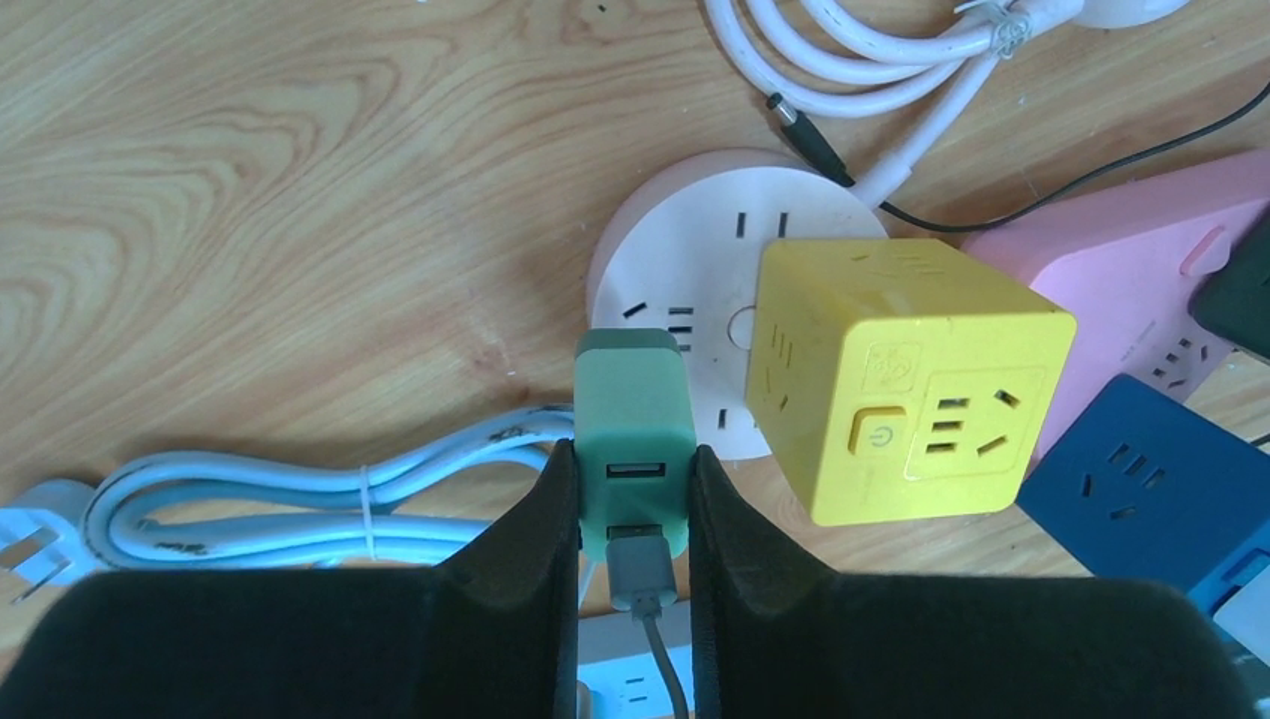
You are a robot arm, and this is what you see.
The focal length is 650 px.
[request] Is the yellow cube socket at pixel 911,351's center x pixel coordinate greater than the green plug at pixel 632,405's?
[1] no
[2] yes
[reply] [2] yes
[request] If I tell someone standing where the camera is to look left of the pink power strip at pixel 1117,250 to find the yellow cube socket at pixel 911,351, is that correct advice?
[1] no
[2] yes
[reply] [2] yes
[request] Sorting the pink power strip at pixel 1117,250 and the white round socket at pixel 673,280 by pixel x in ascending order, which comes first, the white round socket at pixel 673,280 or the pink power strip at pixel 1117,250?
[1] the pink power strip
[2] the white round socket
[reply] [2] the white round socket
